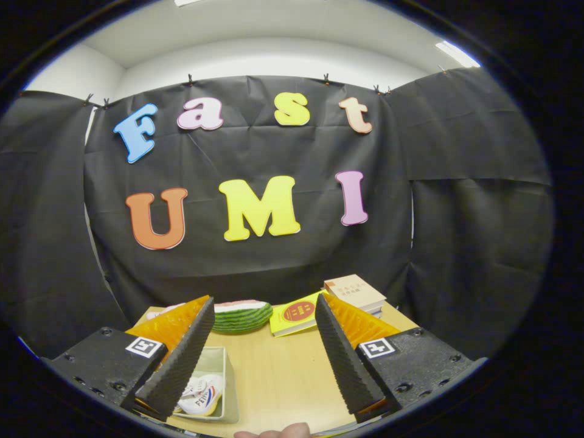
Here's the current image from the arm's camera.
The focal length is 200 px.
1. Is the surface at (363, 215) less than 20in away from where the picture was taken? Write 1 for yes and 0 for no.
0
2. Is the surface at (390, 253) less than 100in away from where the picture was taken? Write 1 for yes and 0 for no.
1
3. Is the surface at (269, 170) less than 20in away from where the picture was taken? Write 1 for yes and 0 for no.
0
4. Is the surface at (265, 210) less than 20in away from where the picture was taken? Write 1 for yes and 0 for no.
0
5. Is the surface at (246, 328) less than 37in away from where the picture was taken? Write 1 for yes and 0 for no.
1
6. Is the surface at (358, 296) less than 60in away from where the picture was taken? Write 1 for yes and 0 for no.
1
